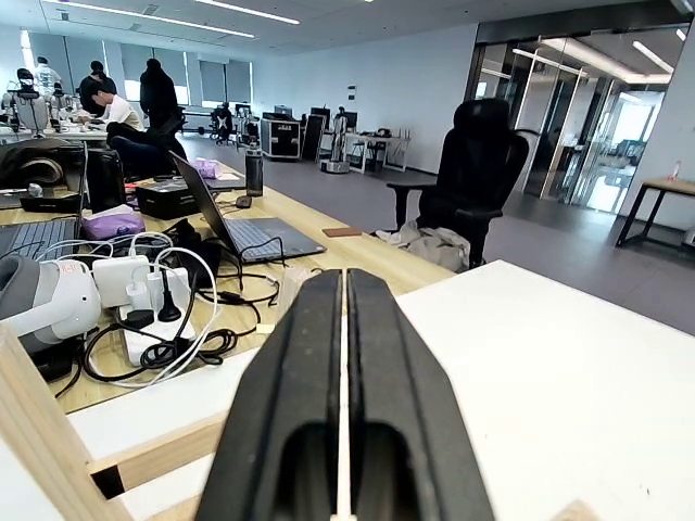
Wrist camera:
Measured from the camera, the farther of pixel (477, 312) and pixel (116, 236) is pixel (116, 236).
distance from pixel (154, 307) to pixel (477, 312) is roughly 0.613 m
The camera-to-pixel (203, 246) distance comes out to 0.827 m.
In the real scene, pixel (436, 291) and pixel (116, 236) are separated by 0.815 m, point to point.
